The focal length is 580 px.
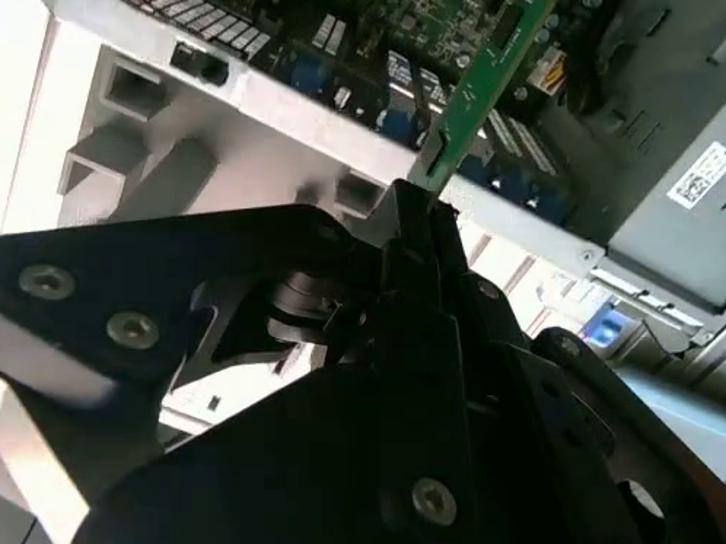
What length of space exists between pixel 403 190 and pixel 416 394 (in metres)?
0.083

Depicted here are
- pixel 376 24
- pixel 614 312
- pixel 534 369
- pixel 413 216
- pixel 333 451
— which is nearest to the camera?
pixel 333 451

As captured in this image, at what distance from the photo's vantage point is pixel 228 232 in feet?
0.332

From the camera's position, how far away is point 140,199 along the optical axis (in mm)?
316

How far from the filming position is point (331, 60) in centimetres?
23.9

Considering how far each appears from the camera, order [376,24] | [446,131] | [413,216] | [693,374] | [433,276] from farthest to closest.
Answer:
[693,374] → [376,24] → [446,131] → [413,216] → [433,276]

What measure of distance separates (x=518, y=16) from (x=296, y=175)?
256 mm

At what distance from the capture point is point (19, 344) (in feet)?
0.230

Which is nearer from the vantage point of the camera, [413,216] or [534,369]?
[534,369]

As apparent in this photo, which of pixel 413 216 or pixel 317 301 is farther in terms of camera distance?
pixel 413 216

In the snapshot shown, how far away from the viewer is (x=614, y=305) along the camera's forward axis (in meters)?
0.260

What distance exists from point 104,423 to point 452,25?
0.315m

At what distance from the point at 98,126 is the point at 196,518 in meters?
0.378

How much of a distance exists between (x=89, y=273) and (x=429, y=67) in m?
0.301

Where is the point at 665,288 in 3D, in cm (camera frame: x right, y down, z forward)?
(12.9, 0.7, 24.3)

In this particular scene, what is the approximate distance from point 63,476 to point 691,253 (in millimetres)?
244

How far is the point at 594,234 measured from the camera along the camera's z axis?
24.7 cm

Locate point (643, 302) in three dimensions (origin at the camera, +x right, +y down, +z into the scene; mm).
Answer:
(123, 13, 250)

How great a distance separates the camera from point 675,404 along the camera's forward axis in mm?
463

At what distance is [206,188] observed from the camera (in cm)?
40.3

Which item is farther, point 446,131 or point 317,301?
point 446,131

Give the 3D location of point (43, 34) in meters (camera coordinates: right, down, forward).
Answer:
(-0.199, -0.148, 0.356)

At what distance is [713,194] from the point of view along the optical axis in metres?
0.223
